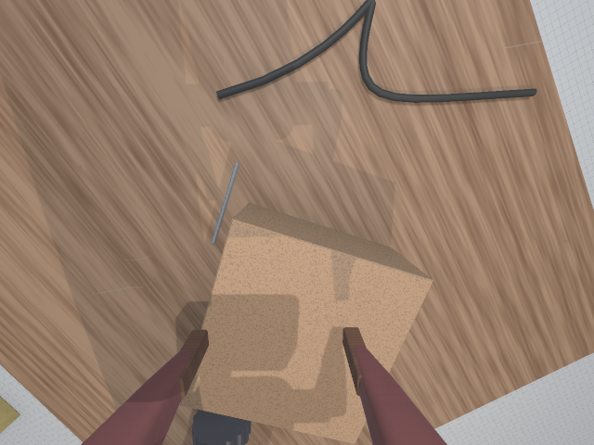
Sideways adjustment for the box at (x=300, y=323)? Give it in inches. right 0.5
Which is closer to the end-of-arm tool, the surface at (x=469, y=1) or the driver bit at (x=225, y=202)? driver bit at (x=225, y=202)
To center the gripper on the surface at (x=549, y=83), go left or right? right
tool tip to the surface at (x=312, y=186), distance please
Give it in inches. 4.4
